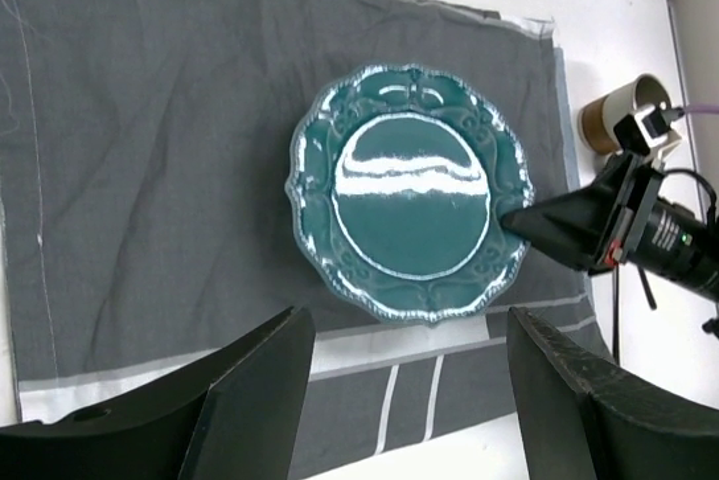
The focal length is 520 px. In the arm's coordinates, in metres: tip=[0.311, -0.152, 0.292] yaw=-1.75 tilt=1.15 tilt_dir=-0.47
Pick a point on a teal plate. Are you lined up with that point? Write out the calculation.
Teal plate: pixel (410, 172)
Going straight down, the gripper lands at: (219, 340)
Error right in the picture ≈ 0.124 m
Error up in the picture ≈ 0.131 m
Picture right, in the arm's axes = (cos(yaw), sin(yaw)) = (cos(-1.75), sin(-1.75)) = (-0.178, -0.984)
Picture up, in the arm's axes = (-sin(yaw), cos(yaw)) = (0.984, -0.178)
Move = error right * picture right + error up * picture up = 0.124 * (-0.178, -0.984) + 0.131 * (0.984, -0.178) = (0.107, -0.145) m
Goal = tip + move = (0.311, -0.152) + (0.107, -0.145) = (0.418, -0.297) m
Distance to move = sqrt(0.107^2 + (-0.145)^2) = 0.180 m
Lined up (within 0.02 m)? 0.180 >= 0.02, so no
